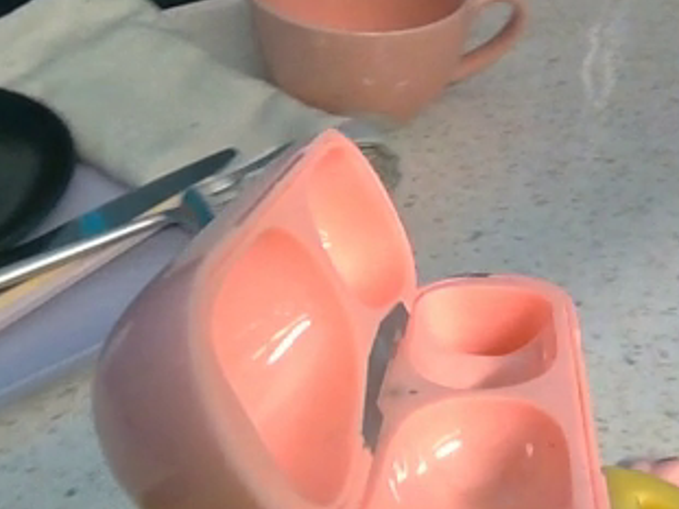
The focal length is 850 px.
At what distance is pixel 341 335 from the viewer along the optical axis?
82 millimetres

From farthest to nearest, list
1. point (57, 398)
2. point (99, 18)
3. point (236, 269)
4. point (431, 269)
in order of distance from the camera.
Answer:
point (99, 18) > point (431, 269) > point (57, 398) > point (236, 269)

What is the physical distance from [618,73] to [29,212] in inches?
13.69

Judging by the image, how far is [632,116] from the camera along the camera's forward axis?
18.93 inches

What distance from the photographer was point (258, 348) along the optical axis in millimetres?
71

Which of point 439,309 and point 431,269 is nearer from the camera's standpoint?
point 439,309

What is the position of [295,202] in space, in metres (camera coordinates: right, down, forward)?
(-0.004, -0.005, 0.087)

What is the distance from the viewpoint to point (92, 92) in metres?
0.450

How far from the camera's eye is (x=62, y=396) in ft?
1.122

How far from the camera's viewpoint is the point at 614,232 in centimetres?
40.6

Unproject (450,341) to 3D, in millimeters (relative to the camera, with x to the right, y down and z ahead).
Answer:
(13, 10, 100)

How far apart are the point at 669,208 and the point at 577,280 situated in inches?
3.14

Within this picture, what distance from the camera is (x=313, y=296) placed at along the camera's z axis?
8.2cm

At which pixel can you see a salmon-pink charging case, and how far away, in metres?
(468, 494), 0.073 metres

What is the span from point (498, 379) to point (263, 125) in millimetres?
355

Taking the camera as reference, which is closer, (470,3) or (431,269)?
(431,269)

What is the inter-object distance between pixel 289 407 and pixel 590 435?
2.7cm

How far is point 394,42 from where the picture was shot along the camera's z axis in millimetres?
397
